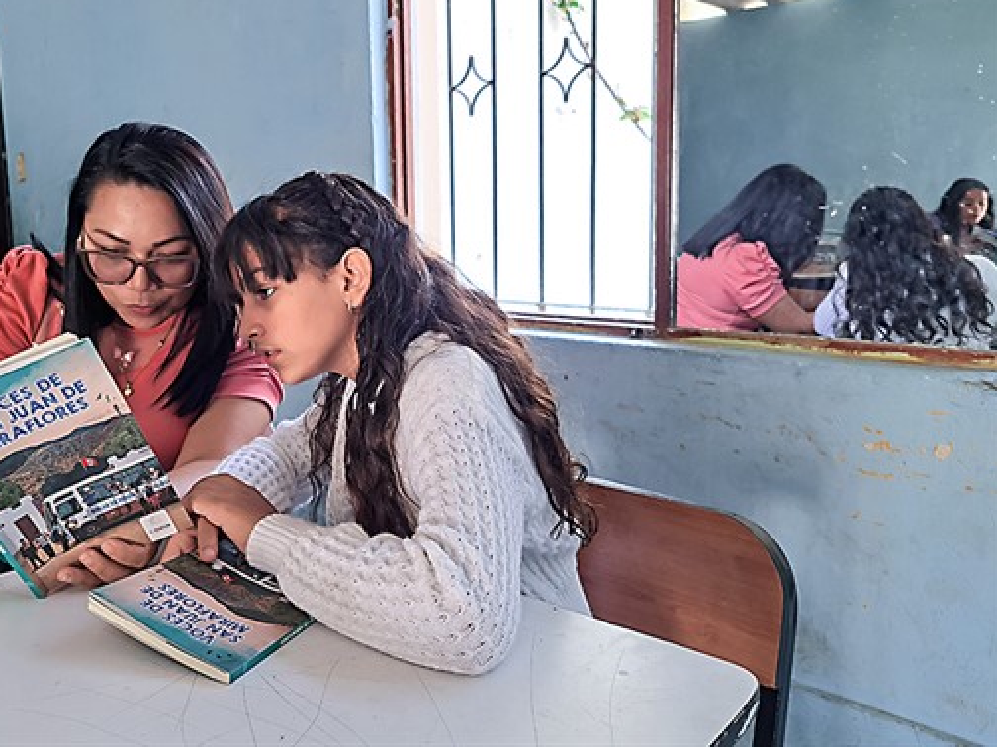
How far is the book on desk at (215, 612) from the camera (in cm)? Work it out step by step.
Edges: (89, 595), (312, 622)
Physical size ≈ 20.2 cm
Size in the image = √((312 − 89)² + (622 − 595)²) = 225 px
Focal length ≈ 870 px
Distance = focal length × physical size / size in the image = 870 × 20.2 / 225 = 78.1 cm
